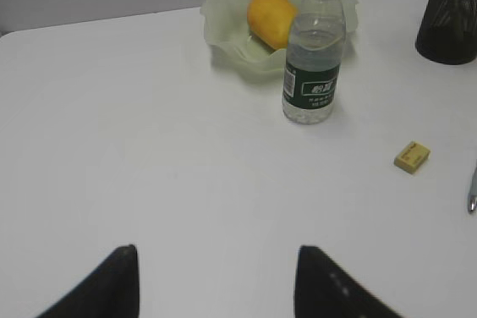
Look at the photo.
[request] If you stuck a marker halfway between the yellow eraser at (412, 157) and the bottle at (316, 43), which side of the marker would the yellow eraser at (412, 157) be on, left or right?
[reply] right
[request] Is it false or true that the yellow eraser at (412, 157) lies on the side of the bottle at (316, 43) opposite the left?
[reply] true
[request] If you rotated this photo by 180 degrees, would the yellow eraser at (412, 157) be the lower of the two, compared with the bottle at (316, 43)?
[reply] no
